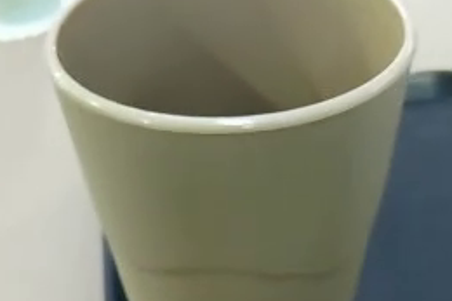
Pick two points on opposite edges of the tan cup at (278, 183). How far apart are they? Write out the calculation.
True span ≈ 7.2 cm
Edge pixels: (108, 242), (393, 145)
Span in the image = √((393 − 108)² + (242 − 145)²) = 301 px
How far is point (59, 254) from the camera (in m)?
0.309
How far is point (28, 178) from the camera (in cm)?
35.5
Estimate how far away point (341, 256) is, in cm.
15.0
